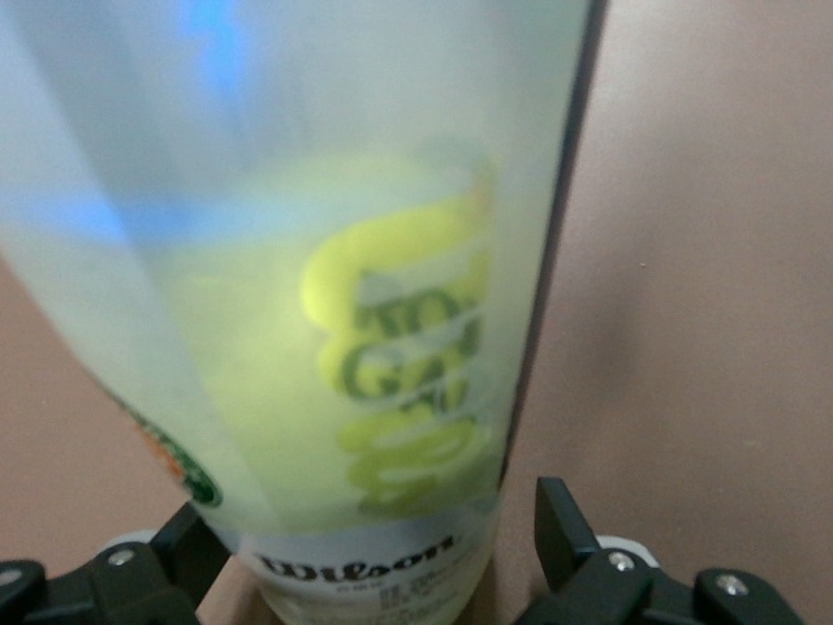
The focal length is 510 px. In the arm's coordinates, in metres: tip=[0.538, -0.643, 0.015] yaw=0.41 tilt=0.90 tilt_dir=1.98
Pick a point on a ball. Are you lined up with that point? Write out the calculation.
Ball: pixel (281, 324)
Where the gripper would land if it went straight down: (388, 508)
Offset right in the picture: about -0.007 m
Offset up in the picture: about -0.025 m, after correcting for the viewing angle (in raw pixels, the point is above the landing spot)
Picture right, in the arm's axes = (cos(yaw), sin(yaw)) = (cos(0.41), sin(0.41)) = (0.917, 0.399)
Picture up, in the arm's axes = (-sin(yaw), cos(yaw)) = (-0.399, 0.917)
Move = offset right * picture right + offset up * picture up = -0.007 * (0.917, 0.399) + (-0.025) * (-0.399, 0.917) = (0.004, -0.026) m
New position = tip + move = (0.538, -0.643) + (0.004, -0.026) = (0.542, -0.669) m
Distance to move = sqrt(0.004^2 + (-0.026)^2) = 0.026 m
Lined up (within 0.02 m)? 0.026 >= 0.02, so no
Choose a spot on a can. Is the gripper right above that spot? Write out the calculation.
Can: pixel (324, 300)
Where the gripper would land if it went straight down: (388, 508)
Offset right in the picture: about -0.001 m
Offset up in the picture: about -0.022 m, after correcting for the viewing angle (in raw pixels, the point is above the landing spot)
Picture right, in the arm's axes = (cos(yaw), sin(yaw)) = (cos(0.41), sin(0.41)) = (0.917, 0.399)
Picture up, in the arm's axes = (-sin(yaw), cos(yaw)) = (-0.399, 0.917)
Move = offset right * picture right + offset up * picture up = -0.001 * (0.917, 0.399) + (-0.022) * (-0.399, 0.917) = (0.008, -0.021) m
New position = tip + move = (0.538, -0.643) + (0.008, -0.021) = (0.546, -0.664) m
Distance to move = sqrt(0.008^2 + (-0.021)^2) = 0.022 m
Lined up (within 0.02 m)? 0.022 >= 0.02, so no
